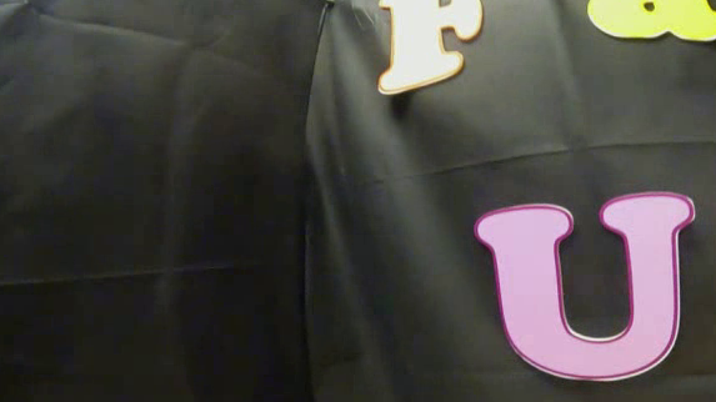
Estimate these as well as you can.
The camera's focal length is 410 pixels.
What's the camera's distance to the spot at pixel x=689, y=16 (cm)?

Its depth is about 39.7 cm.

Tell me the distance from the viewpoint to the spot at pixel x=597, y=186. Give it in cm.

Somewhere near 44.5 cm.

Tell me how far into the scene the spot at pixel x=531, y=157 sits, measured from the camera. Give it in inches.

20.0 in or so.

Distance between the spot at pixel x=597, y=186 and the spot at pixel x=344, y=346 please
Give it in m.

My estimate is 0.496 m.

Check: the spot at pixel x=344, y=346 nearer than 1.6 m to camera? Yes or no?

yes

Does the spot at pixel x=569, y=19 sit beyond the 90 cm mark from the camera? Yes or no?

no

